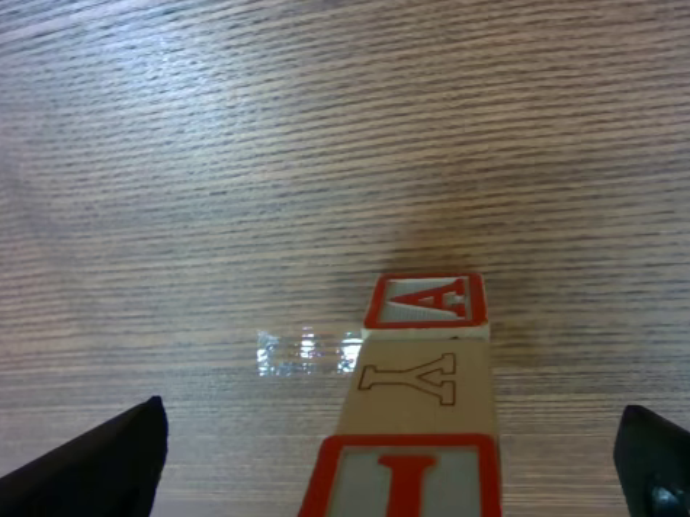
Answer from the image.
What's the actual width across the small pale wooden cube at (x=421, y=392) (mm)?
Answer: 28 millimeters
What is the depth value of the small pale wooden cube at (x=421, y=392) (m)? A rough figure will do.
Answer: Estimated at 0.09 meters.
